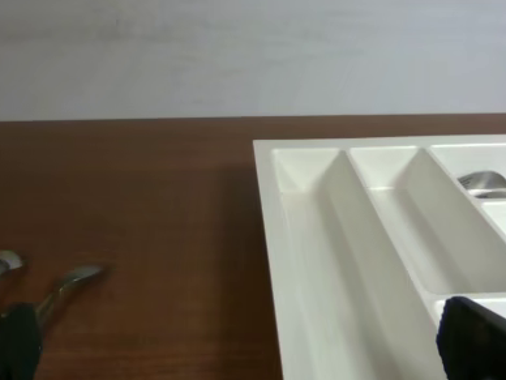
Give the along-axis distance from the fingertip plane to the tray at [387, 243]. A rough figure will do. 18 centimetres
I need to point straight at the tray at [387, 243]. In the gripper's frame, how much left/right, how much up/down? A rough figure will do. 11 centimetres to the right, then 11 centimetres down
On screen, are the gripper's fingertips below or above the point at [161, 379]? above
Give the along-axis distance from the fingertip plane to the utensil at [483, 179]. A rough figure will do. 32 centimetres
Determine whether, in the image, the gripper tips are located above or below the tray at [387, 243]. below
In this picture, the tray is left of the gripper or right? right
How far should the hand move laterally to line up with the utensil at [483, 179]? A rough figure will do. 25 centimetres to the right
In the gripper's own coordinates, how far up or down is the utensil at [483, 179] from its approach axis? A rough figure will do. 13 centimetres down
